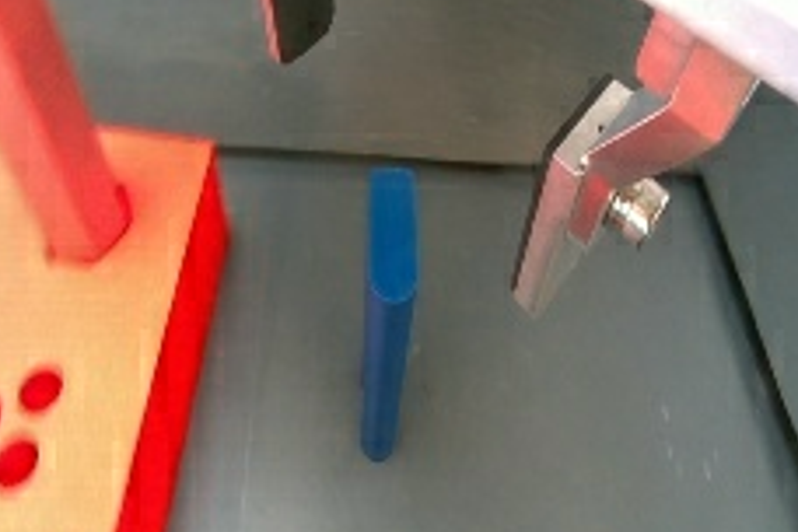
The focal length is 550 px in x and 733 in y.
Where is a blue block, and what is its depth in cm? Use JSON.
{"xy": [393, 271], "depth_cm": 16.4}
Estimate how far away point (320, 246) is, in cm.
29.0
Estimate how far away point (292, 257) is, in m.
0.286
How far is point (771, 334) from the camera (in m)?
0.266
